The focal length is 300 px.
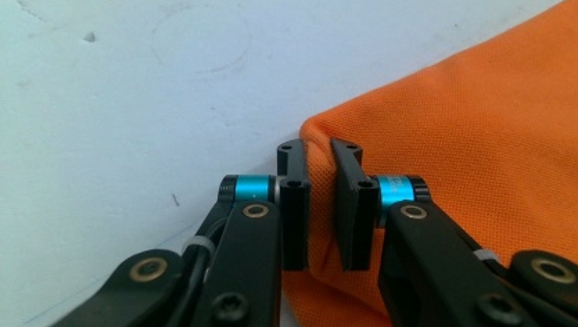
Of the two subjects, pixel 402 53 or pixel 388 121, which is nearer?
pixel 388 121

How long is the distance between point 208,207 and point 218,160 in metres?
0.020

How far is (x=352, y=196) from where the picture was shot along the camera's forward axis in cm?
7.8

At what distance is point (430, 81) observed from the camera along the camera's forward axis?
127 mm

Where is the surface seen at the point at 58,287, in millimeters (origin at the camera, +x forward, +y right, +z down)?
(97, -75, 40)

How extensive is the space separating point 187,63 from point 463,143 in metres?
0.124

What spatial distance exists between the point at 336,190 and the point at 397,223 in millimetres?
27

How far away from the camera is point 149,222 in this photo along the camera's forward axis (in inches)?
4.25

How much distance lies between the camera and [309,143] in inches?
4.07

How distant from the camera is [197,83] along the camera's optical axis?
0.139 metres

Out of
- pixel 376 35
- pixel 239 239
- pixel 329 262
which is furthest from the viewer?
pixel 376 35

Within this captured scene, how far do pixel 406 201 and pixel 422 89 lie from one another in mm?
67

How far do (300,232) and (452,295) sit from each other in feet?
0.129

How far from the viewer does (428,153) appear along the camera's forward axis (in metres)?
0.104

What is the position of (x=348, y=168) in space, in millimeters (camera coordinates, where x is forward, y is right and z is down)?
(86, 17, 1)

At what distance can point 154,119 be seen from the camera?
5.06 inches

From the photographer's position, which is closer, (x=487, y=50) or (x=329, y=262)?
(x=329, y=262)

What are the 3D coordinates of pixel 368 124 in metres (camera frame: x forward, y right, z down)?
(0.115, 0.030, -0.015)

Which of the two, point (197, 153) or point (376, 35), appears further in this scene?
point (376, 35)

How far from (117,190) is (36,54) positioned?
0.089m

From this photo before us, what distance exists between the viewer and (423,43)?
0.522 ft

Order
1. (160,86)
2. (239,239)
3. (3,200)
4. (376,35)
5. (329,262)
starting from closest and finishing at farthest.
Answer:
(239,239) < (329,262) < (3,200) < (160,86) < (376,35)

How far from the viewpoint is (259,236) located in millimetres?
62
